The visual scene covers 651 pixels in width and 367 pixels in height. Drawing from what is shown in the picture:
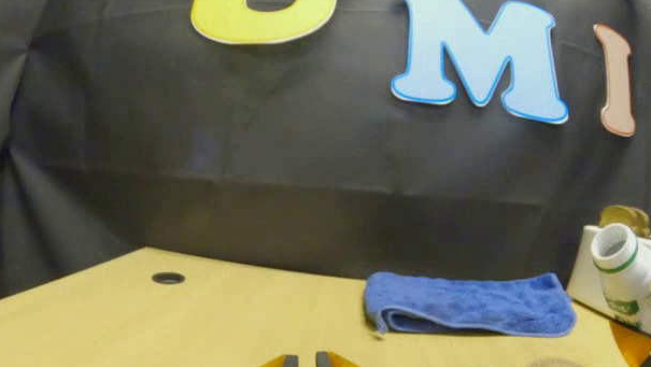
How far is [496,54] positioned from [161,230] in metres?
0.86

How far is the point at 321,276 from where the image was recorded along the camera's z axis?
69.7 centimetres

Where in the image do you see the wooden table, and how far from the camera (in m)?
(74, 362), 0.232 m

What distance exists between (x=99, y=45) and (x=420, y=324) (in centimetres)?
89.5

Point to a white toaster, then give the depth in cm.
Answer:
[583, 278], 55.2 cm

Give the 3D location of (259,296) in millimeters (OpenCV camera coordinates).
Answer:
(-108, 211, 542)

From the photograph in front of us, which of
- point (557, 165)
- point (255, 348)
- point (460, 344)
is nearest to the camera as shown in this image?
point (255, 348)

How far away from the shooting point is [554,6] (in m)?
0.61

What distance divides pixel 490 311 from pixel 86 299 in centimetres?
59.3

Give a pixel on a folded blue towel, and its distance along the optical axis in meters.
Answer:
(472, 305), 0.477 meters

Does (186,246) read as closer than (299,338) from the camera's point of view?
No

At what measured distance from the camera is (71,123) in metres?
0.63

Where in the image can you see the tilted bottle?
[625, 270]

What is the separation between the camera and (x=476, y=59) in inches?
25.44

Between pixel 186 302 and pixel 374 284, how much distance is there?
32.4cm

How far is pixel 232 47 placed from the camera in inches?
26.13

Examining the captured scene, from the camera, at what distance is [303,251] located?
2.300 feet

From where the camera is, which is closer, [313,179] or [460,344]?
[460,344]

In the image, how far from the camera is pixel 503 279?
67.2 cm

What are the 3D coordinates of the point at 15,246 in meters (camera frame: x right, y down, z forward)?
(-0.774, 0.162, 0.597)

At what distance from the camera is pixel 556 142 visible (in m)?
0.64
